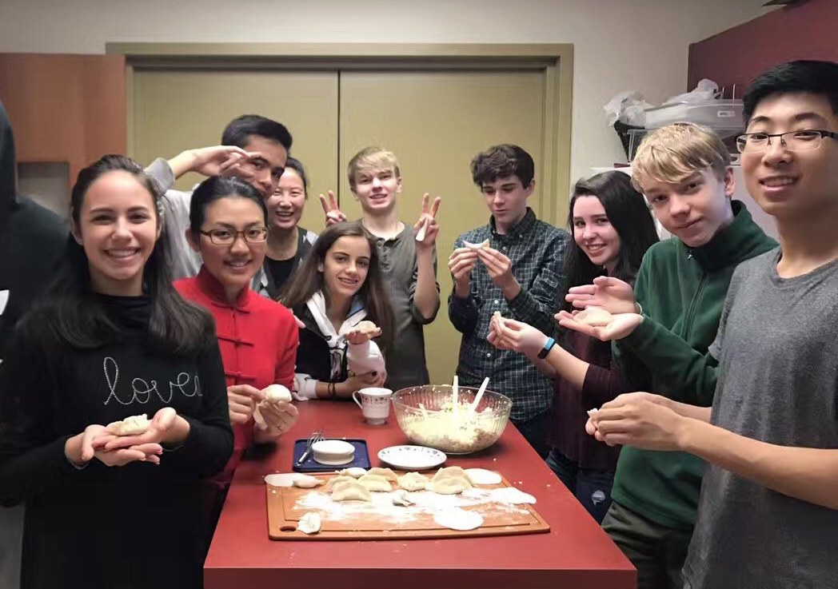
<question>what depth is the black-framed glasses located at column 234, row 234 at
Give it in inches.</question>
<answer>~100.2 in.</answer>
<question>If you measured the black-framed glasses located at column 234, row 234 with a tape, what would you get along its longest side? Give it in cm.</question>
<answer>~16.0 cm.</answer>
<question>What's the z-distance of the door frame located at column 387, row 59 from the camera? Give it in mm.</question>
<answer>~4307 mm.</answer>
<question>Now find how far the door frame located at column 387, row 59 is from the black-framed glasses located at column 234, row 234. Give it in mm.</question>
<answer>~1957 mm.</answer>
